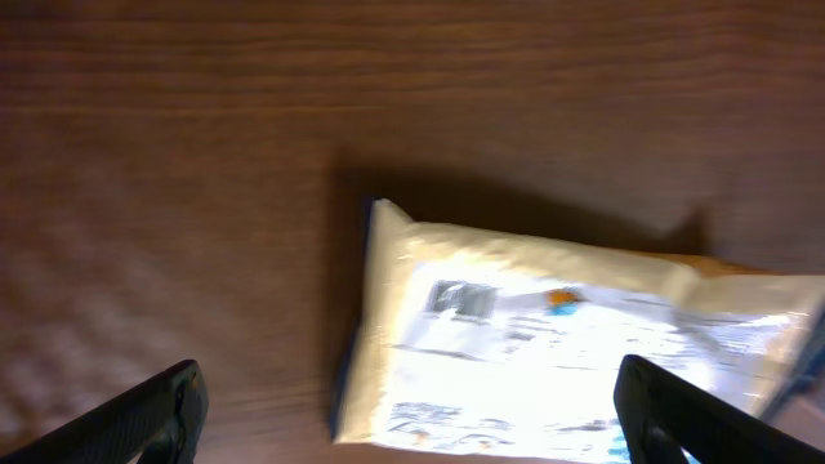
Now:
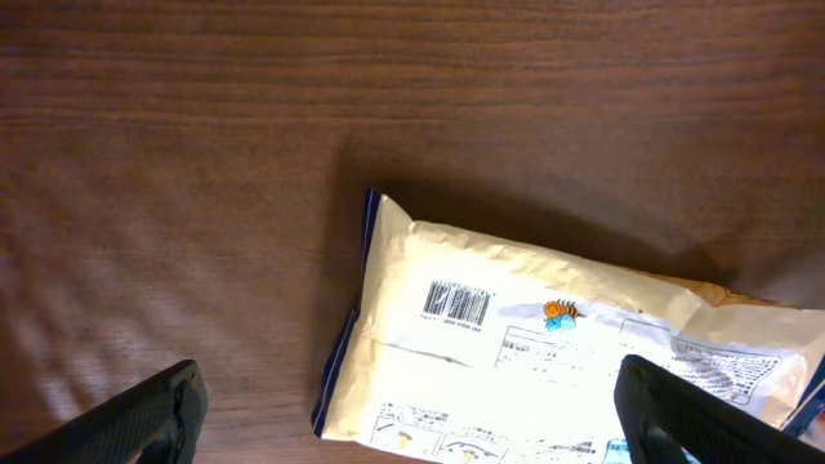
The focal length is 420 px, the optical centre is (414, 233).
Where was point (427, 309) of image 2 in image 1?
moved
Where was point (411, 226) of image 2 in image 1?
moved
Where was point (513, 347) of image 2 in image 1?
[519, 337]
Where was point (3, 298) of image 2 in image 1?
out of view
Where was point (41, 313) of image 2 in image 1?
out of view
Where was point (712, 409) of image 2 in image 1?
on the gripper
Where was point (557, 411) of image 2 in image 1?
[565, 394]
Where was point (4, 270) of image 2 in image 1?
out of view
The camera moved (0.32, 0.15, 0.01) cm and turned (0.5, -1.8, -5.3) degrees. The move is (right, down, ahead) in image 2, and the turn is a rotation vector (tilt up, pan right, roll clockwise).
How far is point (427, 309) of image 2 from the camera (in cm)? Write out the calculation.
Same point in image 1: it moved, so can't triangulate
Depth ≈ 17.2 cm
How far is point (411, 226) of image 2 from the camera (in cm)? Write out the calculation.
Same point in image 1: it moved, so can't triangulate
Depth ≈ 16.5 cm
